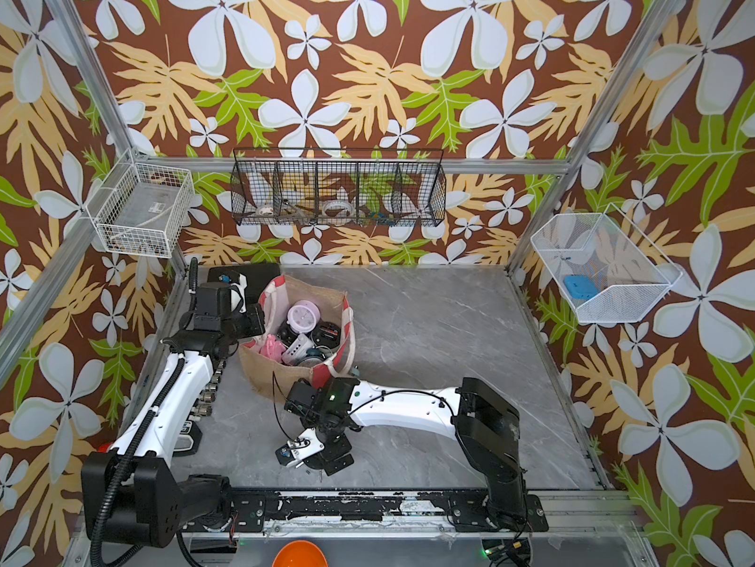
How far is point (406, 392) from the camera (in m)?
0.544
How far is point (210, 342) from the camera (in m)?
0.573
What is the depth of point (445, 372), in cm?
97.3
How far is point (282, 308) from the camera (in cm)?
95.9
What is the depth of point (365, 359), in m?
1.005
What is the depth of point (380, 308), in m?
1.124
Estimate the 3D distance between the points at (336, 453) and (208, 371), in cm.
32.8
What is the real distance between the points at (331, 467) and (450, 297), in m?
0.688
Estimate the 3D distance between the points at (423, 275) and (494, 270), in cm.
26.7
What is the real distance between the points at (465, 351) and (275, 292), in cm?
58.3
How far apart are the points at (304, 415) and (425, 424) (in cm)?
24.0
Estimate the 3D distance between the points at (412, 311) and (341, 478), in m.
0.545
